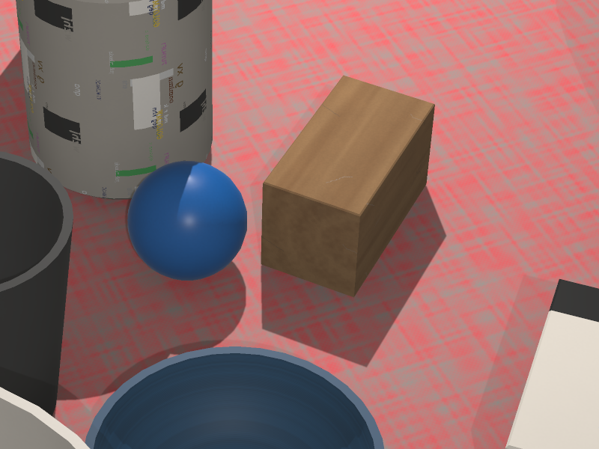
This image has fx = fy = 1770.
sensor-to-point (414, 142) distance: 25.4 inches.
straight-line distance the ball near (187, 220) to point (355, 411): 3.8 inches.
camera depth of point (40, 144): 26.1 inches.
Euclidean distance the block near (346, 185) to point (40, 144): 4.8 inches.
the ball near (187, 220) depth value: 24.0 inches.
